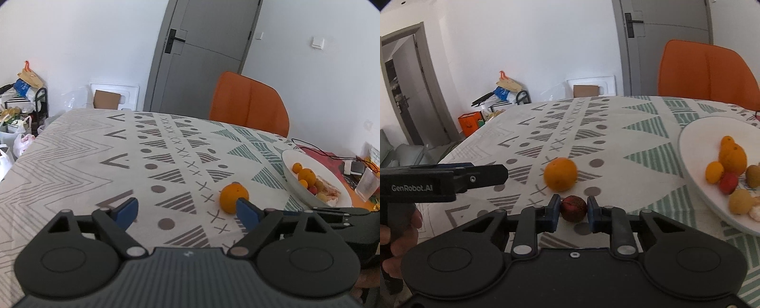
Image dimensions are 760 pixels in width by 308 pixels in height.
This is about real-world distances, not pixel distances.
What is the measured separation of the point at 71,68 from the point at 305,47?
1880 millimetres

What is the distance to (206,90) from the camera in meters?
1.64

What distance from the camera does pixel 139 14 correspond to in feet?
3.53

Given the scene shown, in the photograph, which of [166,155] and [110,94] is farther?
[110,94]

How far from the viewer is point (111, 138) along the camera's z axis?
0.941ft

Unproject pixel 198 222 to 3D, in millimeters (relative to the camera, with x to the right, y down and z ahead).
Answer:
(11, 72, 192)

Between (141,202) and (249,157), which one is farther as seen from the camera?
(249,157)

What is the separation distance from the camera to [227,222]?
20.1 centimetres

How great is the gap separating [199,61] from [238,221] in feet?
5.19

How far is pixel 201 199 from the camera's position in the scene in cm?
21.9

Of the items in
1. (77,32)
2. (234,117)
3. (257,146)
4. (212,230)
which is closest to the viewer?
(212,230)

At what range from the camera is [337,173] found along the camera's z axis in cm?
48.1

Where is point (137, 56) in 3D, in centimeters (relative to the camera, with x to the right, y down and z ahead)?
(-44.1, -87.5, 130.2)

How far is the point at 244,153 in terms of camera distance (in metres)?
0.36

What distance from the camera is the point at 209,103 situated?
1.72m

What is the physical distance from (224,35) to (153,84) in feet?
2.73

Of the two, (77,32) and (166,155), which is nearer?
(166,155)

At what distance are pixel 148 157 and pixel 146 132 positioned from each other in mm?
91

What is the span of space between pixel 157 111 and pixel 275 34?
4.320 ft

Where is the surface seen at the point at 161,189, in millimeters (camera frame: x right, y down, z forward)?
(-34, 39, 213)

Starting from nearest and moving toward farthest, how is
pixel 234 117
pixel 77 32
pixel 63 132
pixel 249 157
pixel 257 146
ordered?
1. pixel 63 132
2. pixel 249 157
3. pixel 257 146
4. pixel 234 117
5. pixel 77 32

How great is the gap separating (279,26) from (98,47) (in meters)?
1.55

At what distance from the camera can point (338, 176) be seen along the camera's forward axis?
1.529 ft
